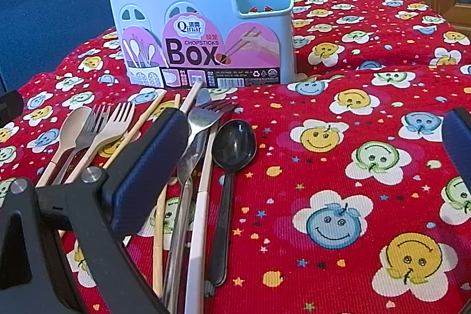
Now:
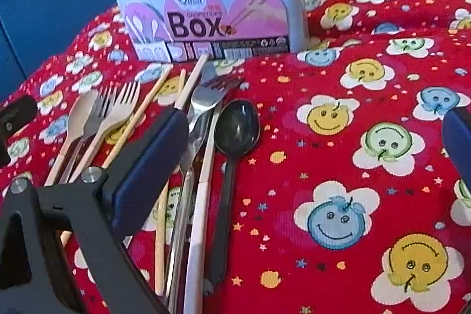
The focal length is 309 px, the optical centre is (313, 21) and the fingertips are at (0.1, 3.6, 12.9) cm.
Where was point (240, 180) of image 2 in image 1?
[238, 191]
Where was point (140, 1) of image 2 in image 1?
[139, 26]
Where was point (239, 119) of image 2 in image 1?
[236, 136]
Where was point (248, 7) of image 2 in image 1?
[244, 38]
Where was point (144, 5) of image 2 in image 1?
[143, 30]
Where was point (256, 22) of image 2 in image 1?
[250, 53]
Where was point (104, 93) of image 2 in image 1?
[97, 110]
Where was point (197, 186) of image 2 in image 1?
[196, 195]
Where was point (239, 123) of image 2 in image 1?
[236, 140]
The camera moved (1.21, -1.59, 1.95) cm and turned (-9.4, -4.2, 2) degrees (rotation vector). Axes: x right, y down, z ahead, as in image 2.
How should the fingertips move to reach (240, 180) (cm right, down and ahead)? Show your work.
Same point in image 1: (238, 191)
Lens distortion: large, but it has little effect on this depth
With the camera's turn undone = (238, 191) rotated by (9.4, 4.2, -2) degrees = (271, 130)
Shift in y = 130 - 180 = -50 px
Pixels from centre = 130 - 21 = 109 px
Depth = (focal length * move down - pixels from centre * move ahead) / shift = (309 * (-1.59) - 109 * 1.95) / (-50) = (-491.31 - 212.55) / (-50) = -703.86 / (-50) = 14.1 cm
Right of the camera ~ -3.8 cm
Down from the camera ~ 8.2 cm
From the fingertips = (right, down, depth) - fingertips = (-3.8, 8.2, 14.1) - (0.1, 3.6, 12.9) = (-3.9, 4.6, 1.2) cm
If I closed now, would that point be between the fingertips? no
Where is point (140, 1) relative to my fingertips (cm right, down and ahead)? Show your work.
Same point in image 1: (139, 26)
Lens distortion: large, but it has little effect on this depth
With the camera's turn undone = (139, 26) rotated by (9.4, 4.2, -2) degrees = (166, -19)
Shift in x = 166 - 140 = 26 px
Pixels from centre = 166 - 313 = -147 px
Depth = (focal length * move right - pixels from centre * move ahead) / shift = (309 * 1.21 - (-147) * 1.95) / 26 = (373.89 - (-286.65)) / 26 = 660.54 / 26 = 25.4 cm
Right of the camera ~ -16.1 cm
Down from the camera ~ -1.9 cm
From the fingertips = (right, down, depth) - fingertips = (-16.1, -1.9, 25.4) - (0.1, 3.6, 12.9) = (-16.2, -5.5, 12.5) cm
If I closed now, would that point be between the fingertips? no
